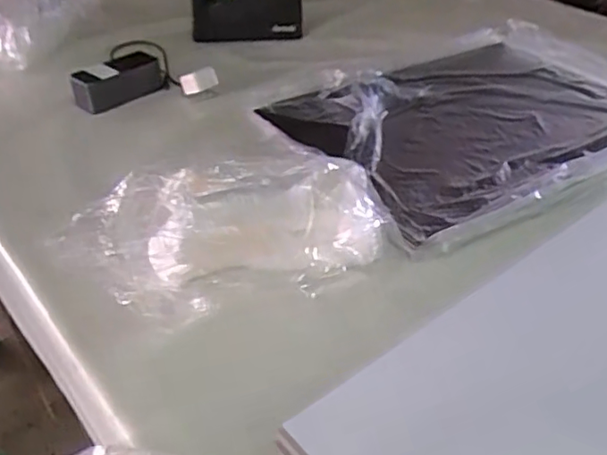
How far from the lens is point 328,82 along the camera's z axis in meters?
0.92

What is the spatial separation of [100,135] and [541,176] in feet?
2.08

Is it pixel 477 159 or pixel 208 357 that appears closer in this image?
pixel 208 357

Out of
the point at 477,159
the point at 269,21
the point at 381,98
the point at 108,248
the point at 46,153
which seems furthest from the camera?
the point at 269,21

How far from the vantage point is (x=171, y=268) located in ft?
1.87

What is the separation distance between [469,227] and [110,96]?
57.5 centimetres

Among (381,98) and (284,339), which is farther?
(381,98)

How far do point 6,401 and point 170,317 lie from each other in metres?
1.33

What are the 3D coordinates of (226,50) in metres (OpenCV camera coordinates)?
(-0.148, -0.341, 1.172)

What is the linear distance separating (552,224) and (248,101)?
466 mm

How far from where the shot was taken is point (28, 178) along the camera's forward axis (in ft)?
3.33

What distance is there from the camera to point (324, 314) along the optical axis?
0.58 meters

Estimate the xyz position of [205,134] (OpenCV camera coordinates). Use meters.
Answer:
(-0.148, -0.139, 0.909)

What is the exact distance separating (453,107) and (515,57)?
0.795 ft

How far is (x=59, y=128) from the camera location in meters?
0.97

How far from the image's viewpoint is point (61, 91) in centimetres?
93.6

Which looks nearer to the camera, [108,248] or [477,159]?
[108,248]

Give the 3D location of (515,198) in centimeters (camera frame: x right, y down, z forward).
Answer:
(23.6, -3.3, 66.3)

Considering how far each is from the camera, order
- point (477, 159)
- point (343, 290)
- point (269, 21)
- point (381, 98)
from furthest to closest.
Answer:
point (269, 21) > point (381, 98) > point (477, 159) > point (343, 290)

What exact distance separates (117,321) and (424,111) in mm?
542

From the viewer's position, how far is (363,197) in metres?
0.59

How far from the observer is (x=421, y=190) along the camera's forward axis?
712 mm

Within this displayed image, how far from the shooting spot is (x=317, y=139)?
836 millimetres
